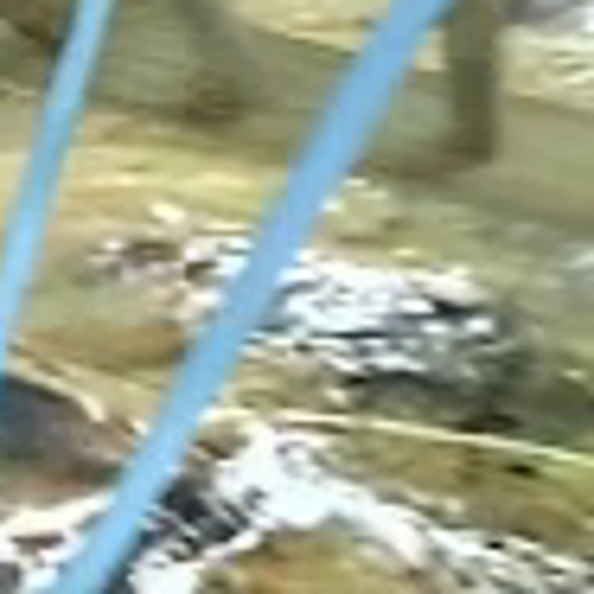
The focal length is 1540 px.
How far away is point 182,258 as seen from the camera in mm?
297

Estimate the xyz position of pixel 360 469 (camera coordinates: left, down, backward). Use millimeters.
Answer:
(-12, 32, -290)

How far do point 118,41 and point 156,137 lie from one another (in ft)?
0.071

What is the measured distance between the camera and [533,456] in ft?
0.949

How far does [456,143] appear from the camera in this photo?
0.302 m

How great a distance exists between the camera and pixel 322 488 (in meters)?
0.289

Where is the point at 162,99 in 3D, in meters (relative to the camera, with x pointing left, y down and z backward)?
(0.026, -0.039, -0.303)

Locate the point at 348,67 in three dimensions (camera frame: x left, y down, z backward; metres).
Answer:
(-0.010, -0.044, -0.306)

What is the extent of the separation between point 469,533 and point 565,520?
0.057 ft

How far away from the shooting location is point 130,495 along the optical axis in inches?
11.43

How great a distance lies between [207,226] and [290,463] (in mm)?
48

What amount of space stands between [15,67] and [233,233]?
0.055 metres

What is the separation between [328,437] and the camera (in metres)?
0.291

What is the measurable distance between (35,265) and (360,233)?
0.207ft

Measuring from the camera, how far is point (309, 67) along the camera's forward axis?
1.003 feet

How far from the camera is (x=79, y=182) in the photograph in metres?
0.301

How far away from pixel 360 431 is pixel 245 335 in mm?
28

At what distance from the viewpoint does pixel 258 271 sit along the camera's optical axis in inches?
11.67
